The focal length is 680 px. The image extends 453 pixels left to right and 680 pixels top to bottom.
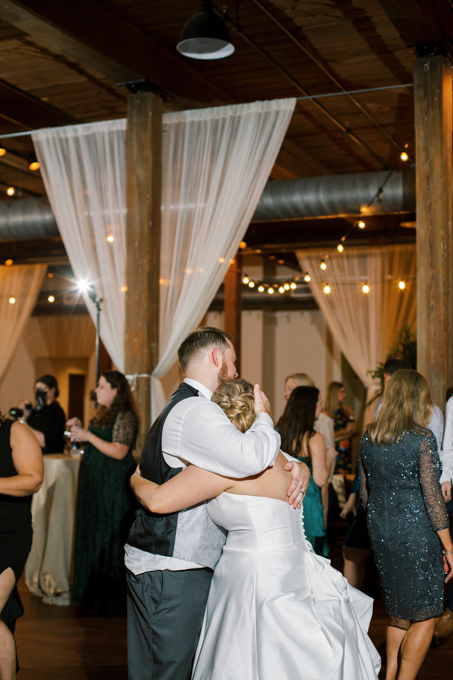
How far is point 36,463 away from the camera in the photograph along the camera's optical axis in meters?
2.82

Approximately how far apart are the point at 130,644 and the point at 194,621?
208 millimetres

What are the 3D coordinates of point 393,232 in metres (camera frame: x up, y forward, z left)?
(1.48, 9.34, -2.29)

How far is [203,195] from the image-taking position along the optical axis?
5.01 metres

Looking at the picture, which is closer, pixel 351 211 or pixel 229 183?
pixel 229 183

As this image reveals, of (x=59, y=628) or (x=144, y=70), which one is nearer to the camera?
(x=59, y=628)

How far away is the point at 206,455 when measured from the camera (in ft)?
6.24

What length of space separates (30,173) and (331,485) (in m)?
5.02

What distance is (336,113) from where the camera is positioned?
6223mm

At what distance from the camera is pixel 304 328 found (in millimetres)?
12781

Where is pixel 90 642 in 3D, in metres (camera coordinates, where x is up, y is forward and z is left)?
(-1.71, 3.85, 0.77)

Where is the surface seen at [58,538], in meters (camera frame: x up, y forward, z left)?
(-1.38, 4.72, 1.17)

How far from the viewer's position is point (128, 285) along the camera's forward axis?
500 cm

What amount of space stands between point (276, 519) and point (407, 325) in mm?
6006

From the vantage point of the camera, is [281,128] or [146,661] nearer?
[146,661]

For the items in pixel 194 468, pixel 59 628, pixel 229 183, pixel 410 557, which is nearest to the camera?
pixel 194 468

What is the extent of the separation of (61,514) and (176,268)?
6.37 ft

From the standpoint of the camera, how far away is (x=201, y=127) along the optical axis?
16.6 ft

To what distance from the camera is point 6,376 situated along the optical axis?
47.7ft

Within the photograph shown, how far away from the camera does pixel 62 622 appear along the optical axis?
4.21 m

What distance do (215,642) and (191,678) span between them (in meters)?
0.17

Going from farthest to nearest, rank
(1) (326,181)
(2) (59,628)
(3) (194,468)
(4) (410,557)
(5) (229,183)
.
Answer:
(1) (326,181), (5) (229,183), (2) (59,628), (4) (410,557), (3) (194,468)

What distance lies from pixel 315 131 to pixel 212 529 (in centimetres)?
538
